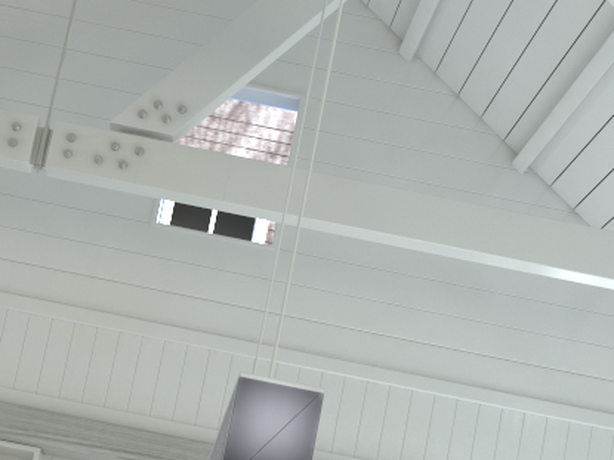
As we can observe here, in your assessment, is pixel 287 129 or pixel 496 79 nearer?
pixel 496 79

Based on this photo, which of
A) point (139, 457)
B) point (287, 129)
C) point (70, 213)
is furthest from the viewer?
point (287, 129)

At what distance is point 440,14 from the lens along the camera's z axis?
310 inches

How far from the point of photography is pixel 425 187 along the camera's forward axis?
817cm

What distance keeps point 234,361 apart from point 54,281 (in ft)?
3.85

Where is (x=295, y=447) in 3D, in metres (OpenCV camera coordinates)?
(-0.02, 0.49, 2.94)

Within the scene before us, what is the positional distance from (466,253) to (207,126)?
644cm

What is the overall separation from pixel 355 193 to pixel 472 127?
283 centimetres

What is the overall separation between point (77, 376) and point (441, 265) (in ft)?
7.50

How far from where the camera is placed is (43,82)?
808 cm

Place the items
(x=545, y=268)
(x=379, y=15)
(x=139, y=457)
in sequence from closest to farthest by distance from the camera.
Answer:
1. (x=545, y=268)
2. (x=139, y=457)
3. (x=379, y=15)

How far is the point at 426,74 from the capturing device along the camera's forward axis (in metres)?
8.39

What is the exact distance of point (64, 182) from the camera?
25.9 ft

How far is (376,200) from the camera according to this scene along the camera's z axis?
564 cm

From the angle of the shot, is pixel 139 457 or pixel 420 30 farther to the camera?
pixel 420 30

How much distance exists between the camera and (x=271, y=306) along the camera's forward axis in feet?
25.7

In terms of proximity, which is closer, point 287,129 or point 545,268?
point 545,268

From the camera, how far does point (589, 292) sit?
8.09 m

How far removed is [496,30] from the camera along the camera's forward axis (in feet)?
24.8

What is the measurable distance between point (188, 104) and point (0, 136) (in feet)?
2.64

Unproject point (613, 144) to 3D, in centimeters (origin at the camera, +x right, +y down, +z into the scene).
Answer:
(165, -44, 742)

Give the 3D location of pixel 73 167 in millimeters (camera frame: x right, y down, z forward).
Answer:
(-981, -261, 5520)

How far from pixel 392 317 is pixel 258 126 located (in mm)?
4356
